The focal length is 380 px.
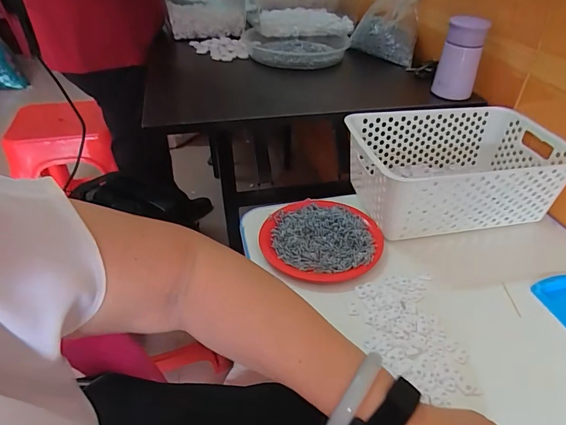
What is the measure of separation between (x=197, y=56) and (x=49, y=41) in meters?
0.292

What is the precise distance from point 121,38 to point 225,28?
24.7 centimetres

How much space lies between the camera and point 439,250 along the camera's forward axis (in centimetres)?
51.6

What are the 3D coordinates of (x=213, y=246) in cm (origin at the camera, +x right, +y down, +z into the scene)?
(-5.8, 3.0, 32.7)

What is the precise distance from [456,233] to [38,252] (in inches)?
19.94

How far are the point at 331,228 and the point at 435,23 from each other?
612 millimetres

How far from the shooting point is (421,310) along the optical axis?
431mm

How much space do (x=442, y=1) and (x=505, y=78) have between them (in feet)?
0.954

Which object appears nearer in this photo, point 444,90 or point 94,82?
point 444,90

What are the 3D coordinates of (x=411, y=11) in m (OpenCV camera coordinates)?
(0.292, -0.446, 0.865)

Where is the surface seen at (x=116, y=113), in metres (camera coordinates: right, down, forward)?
(-0.419, -0.248, 1.042)

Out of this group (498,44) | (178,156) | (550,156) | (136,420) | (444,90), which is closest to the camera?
(136,420)

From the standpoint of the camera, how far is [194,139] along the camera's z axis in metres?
2.067

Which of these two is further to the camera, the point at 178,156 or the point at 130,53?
the point at 178,156

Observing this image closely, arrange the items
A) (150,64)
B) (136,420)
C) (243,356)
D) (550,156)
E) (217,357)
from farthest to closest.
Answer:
(217,357) → (150,64) → (550,156) → (136,420) → (243,356)

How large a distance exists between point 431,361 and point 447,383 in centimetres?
2.7

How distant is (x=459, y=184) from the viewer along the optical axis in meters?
0.472

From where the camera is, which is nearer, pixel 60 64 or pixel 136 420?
pixel 136 420

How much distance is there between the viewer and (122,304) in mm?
271

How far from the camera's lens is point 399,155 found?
2.167 feet

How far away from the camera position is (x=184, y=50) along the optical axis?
37.46 inches

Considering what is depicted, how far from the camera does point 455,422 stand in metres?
0.255

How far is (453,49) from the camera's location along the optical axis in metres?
0.653
